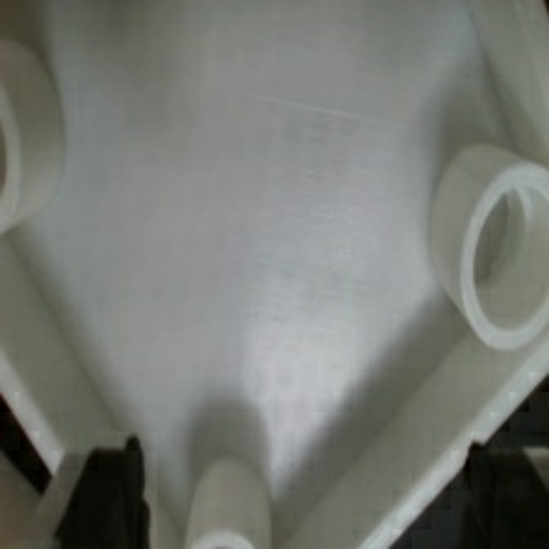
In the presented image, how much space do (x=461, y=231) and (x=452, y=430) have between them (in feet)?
0.134

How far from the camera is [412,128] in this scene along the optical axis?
0.137m

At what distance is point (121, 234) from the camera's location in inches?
5.57

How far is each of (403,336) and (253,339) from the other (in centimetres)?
5.8

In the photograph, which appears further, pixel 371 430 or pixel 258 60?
pixel 371 430

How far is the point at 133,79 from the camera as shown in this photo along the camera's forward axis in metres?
0.132

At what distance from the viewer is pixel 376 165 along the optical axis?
0.455 feet

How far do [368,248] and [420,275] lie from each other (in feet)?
0.068

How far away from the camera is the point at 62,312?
5.75 inches

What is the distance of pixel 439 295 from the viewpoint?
148 mm

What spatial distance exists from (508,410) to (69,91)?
0.160 metres

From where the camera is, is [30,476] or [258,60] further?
[30,476]

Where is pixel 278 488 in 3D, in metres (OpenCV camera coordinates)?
(0.000, 0.051, 0.161)

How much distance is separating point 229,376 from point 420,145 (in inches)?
3.39

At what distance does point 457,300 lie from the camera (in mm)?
130

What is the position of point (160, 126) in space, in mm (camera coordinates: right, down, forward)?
(-41, -28, 135)

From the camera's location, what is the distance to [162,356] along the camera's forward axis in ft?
0.493

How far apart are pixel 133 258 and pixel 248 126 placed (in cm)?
5.1

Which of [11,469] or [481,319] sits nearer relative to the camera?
[481,319]

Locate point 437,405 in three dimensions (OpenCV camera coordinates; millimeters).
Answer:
(59, 28, 144)

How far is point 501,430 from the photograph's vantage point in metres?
0.155
